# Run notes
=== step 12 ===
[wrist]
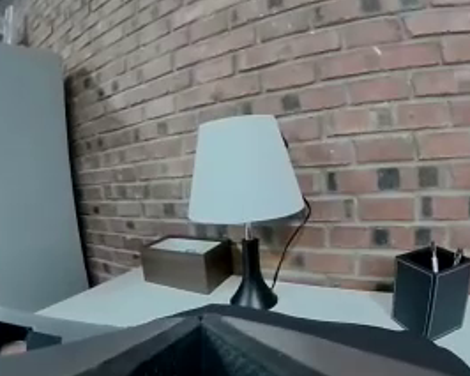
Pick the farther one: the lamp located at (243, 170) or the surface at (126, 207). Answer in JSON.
{"estimate": "surface at (126, 207)"}

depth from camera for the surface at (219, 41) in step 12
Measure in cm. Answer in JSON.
{"estimate_cm": 62.4}

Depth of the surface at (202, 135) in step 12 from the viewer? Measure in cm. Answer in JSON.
{"estimate_cm": 47.1}

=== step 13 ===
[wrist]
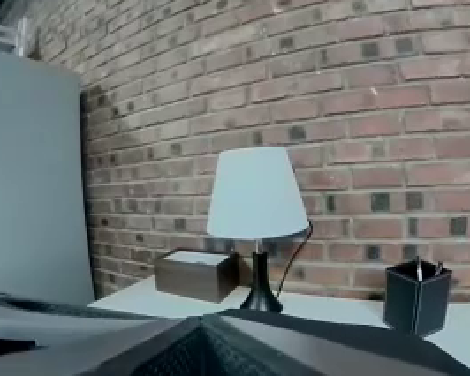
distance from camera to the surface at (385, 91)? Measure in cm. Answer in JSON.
{"estimate_cm": 57.0}

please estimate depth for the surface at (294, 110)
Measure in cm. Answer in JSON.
{"estimate_cm": 66.2}

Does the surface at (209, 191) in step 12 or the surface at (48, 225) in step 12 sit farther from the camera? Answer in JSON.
{"estimate": "surface at (48, 225) in step 12"}

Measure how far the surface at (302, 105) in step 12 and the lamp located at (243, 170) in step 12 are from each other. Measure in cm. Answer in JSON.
{"estimate_cm": 24.3}

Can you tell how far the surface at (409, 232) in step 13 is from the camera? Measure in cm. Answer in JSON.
{"estimate_cm": 57.2}

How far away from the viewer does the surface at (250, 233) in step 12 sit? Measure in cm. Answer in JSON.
{"estimate_cm": 52.9}

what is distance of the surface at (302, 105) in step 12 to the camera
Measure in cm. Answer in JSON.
{"estimate_cm": 56.4}

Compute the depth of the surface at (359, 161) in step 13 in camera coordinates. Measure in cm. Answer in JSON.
{"estimate_cm": 60.9}

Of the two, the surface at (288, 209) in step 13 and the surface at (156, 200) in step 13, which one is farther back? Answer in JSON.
{"estimate": "surface at (156, 200) in step 13"}

